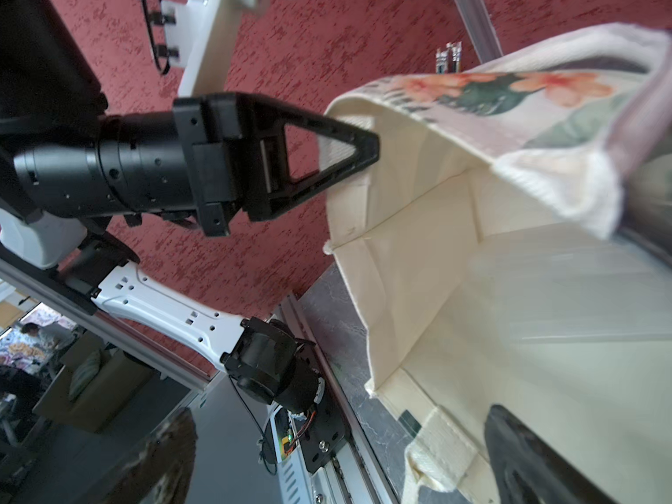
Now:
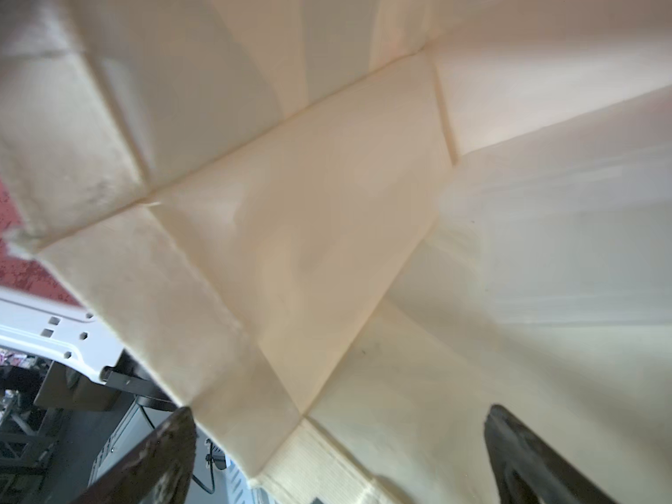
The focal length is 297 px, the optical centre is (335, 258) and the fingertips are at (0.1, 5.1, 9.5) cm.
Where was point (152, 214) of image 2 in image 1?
[364, 242]
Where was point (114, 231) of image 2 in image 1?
[353, 247]
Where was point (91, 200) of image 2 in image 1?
[349, 233]
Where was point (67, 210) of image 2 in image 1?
[342, 236]
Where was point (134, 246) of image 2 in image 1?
[359, 254]
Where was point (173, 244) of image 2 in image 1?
[370, 256]
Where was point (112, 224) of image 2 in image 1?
[352, 244]
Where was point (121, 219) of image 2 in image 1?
[355, 242]
